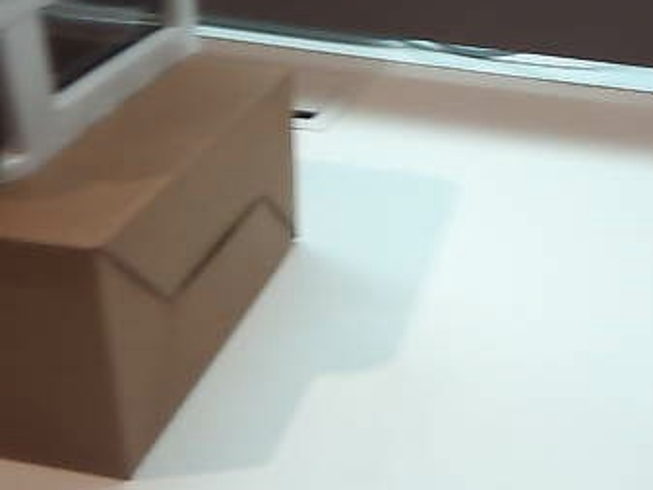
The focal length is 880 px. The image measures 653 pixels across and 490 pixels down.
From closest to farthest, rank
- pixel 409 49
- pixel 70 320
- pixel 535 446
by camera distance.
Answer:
pixel 70 320
pixel 535 446
pixel 409 49

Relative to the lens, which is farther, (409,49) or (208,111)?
(409,49)

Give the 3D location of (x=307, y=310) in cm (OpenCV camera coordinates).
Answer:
(-0.9, 3.0, 40.4)

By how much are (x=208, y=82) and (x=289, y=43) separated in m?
0.355

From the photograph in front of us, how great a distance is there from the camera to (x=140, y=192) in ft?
0.996

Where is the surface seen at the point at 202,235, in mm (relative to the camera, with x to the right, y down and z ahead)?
(-46, -4, 341)

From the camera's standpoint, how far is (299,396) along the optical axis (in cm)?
35.2

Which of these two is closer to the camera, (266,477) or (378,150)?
(266,477)

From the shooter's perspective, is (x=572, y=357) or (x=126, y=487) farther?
(x=572, y=357)

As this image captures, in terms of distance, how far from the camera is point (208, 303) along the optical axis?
1.171 ft

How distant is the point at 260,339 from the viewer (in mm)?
385

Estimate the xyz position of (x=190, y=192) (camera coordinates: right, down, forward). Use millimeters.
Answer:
(-48, -19, 326)

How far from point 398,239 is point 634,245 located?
0.415ft

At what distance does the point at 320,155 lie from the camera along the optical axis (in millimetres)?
550

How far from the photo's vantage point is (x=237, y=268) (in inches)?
15.03

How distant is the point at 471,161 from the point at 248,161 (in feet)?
0.681

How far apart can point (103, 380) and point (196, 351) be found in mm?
61

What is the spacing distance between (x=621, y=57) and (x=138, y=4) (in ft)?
1.276

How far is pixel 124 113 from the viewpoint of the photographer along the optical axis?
362 millimetres

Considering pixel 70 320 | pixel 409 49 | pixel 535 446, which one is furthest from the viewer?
pixel 409 49

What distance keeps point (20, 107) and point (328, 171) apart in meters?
0.250

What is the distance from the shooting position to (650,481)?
306 mm

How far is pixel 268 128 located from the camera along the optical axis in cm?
39.2
